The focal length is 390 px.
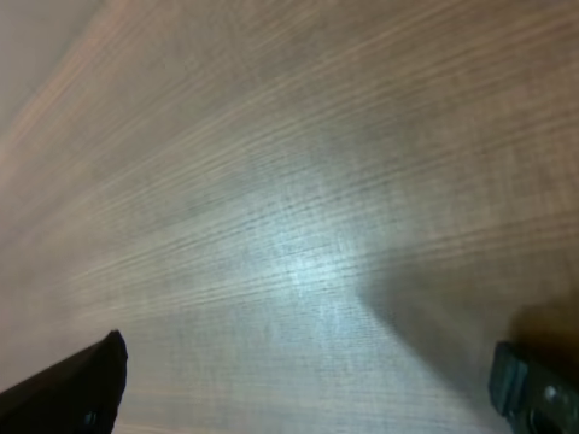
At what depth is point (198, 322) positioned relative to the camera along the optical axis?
0.179 metres

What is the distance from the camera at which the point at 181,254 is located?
0.610 ft

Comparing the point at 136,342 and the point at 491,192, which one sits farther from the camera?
the point at 136,342

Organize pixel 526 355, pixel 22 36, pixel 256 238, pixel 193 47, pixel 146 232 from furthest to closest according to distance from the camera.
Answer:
1. pixel 22 36
2. pixel 146 232
3. pixel 193 47
4. pixel 256 238
5. pixel 526 355

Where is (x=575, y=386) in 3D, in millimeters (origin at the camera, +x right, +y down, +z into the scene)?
(52, 31, 67)

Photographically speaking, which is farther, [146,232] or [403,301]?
[146,232]

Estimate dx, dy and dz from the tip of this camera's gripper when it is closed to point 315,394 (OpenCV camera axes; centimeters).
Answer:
(0.3, 2.8, 4.2)

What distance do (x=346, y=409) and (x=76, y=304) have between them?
20.6 centimetres

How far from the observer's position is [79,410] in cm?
8.1

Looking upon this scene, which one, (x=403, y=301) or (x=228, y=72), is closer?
(x=403, y=301)

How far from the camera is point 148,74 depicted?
202 millimetres

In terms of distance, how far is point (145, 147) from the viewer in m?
0.206

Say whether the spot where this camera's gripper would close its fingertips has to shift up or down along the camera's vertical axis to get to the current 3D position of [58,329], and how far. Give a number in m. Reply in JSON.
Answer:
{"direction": "down", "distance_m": 0.044}

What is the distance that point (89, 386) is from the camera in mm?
83

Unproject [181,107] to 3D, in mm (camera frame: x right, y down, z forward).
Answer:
(-50, -51, 185)

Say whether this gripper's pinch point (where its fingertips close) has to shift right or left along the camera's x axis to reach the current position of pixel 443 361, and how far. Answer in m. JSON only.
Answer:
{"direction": "right", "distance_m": 0.037}

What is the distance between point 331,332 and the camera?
0.434ft

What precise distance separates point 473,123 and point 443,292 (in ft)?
0.154

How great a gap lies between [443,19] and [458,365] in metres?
0.097

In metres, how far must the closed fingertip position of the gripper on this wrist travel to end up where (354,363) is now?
0.038

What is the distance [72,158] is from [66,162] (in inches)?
0.41

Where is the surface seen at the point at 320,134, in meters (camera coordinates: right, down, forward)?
(0.011, -0.028, 0.134)

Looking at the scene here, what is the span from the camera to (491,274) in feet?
0.324

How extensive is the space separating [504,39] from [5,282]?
16.22 inches

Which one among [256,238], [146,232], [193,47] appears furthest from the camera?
[146,232]

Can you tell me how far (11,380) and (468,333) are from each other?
0.390 meters

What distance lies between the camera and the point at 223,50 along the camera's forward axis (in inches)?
6.51
